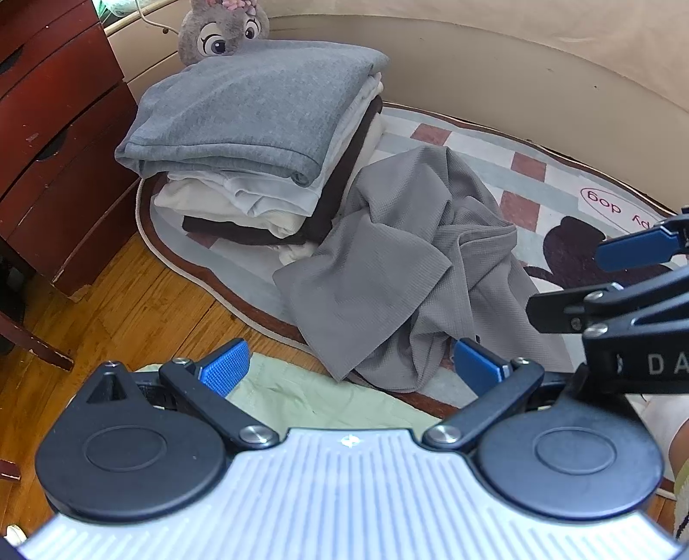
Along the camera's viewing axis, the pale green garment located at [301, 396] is 0.316m out.
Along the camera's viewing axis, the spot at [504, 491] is 0.043m out.
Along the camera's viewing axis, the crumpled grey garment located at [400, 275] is 0.323m out.
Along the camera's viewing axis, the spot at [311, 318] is 0.333m out.
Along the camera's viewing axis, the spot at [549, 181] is 0.477m out.
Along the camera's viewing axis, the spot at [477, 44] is 0.443m out.
